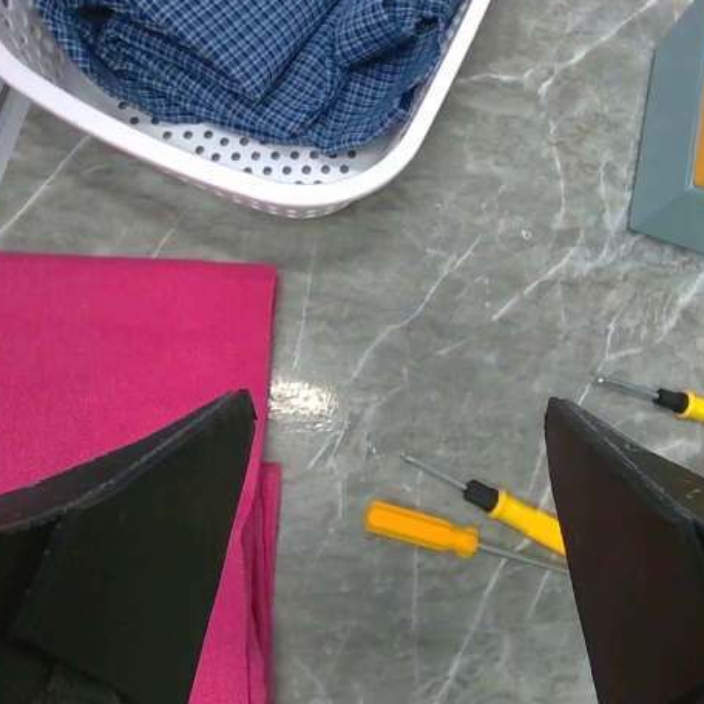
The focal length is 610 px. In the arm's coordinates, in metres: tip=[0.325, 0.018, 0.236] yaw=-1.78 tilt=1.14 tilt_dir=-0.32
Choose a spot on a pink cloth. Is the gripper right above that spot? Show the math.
Pink cloth: pixel (65, 357)
Going straight down, the gripper lands at: (328, 455)
Gap right in the picture ≈ -0.142 m
Gap up in the picture ≈ 0.046 m
Picture right, in the arm's axes = (cos(yaw), sin(yaw)) = (cos(-1.78), sin(-1.78)) = (-0.208, -0.978)
Picture up, in the arm's axes = (-sin(yaw), cos(yaw)) = (0.978, -0.208)
Move = gap right × picture right + gap up × picture up = -0.142 × (-0.208, -0.978) + 0.046 × (0.978, -0.208) = (0.075, 0.129) m
Goal = tip + move = (0.325, 0.018) + (0.075, 0.129) = (0.400, 0.147) m
Distance to move = √(0.075² + 0.129²) = 0.149 m
Lined up (within 0.02 m)? 0.149 ≥ 0.02, so no
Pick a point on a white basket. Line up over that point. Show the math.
White basket: pixel (309, 190)
Going straight down, the gripper lands at: (328, 455)
Gap right in the picture ≈ -0.022 m
Gap up in the picture ≈ 0.123 m
Picture right, in the arm's axes = (cos(yaw), sin(yaw)) = (cos(-1.78), sin(-1.78)) = (-0.208, -0.978)
Picture up, in the arm's axes = (-sin(yaw), cos(yaw)) = (0.978, -0.208)
Move = gap right × picture right + gap up × picture up = -0.022 × (-0.208, -0.978) + 0.123 × (0.978, -0.208) = (0.125, -0.004) m
Goal = tip + move = (0.325, 0.018) + (0.125, -0.004) = (0.450, 0.014) m
Distance to move = √(0.125² + (-0.004)²) = 0.125 m
Already lined up (within 0.02 m)? 0.125 ≥ 0.02, so no
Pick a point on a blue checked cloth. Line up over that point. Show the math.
Blue checked cloth: pixel (303, 54)
Going straight down, the gripper lands at: (328, 455)
Gap right in the picture ≈ -0.031 m
Gap up in the picture ≈ 0.241 m
Picture right, in the arm's axes = (cos(yaw), sin(yaw)) = (cos(-1.78), sin(-1.78)) = (-0.208, -0.978)
Picture up, in the arm's axes = (-sin(yaw), cos(yaw)) = (0.978, -0.208)
Move = gap right × picture right + gap up × picture up = -0.031 × (-0.208, -0.978) + 0.241 × (0.978, -0.208) = (0.242, -0.020) m
Goal = tip + move = (0.325, 0.018) + (0.242, -0.020) = (0.567, -0.002) m
Distance to move = √(0.242² + (-0.020)²) = 0.243 m
Already lined up (within 0.02 m)? 0.243 ≥ 0.02, so no
